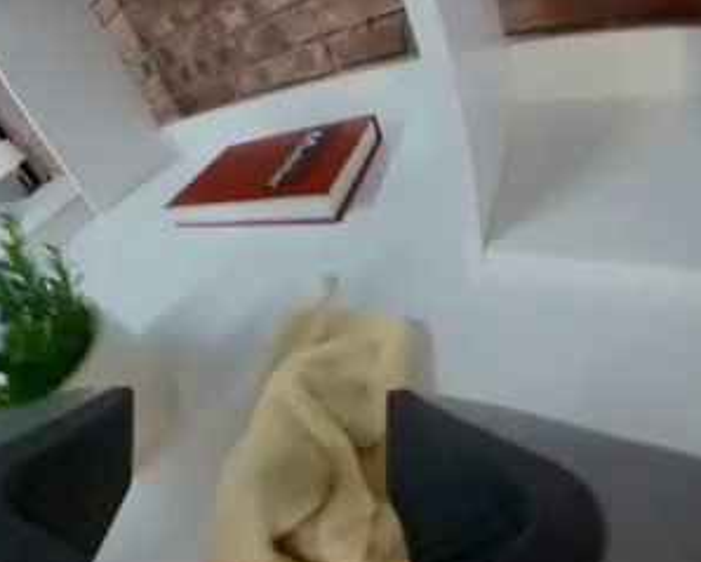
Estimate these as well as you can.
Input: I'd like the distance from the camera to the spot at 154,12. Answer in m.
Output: The camera sees the spot at 154,12 at a depth of 0.511 metres.
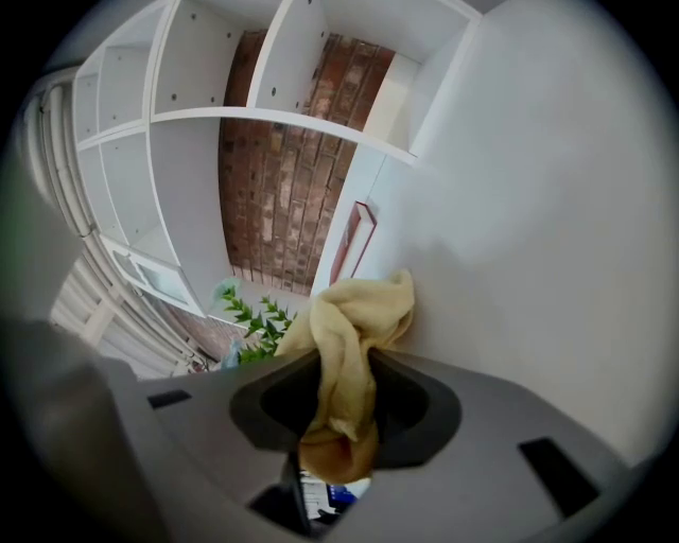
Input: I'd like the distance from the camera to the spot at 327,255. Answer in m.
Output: The camera sees the spot at 327,255 at a depth of 0.607 metres.
